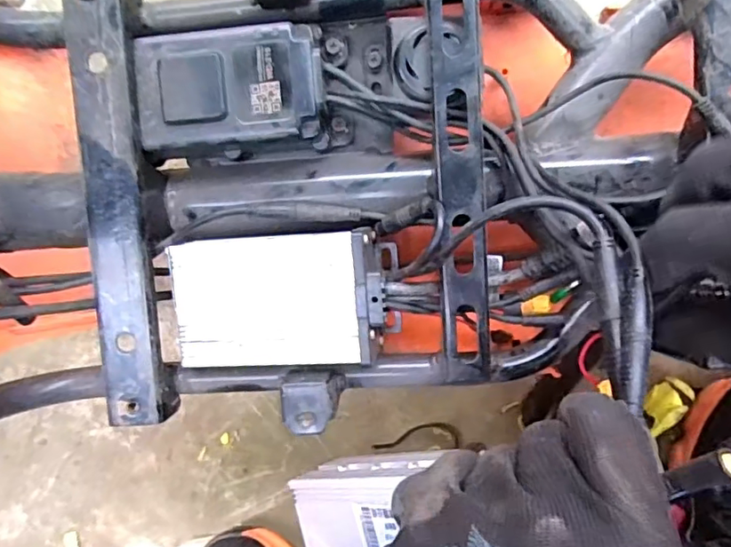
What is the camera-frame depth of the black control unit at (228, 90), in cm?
29.0
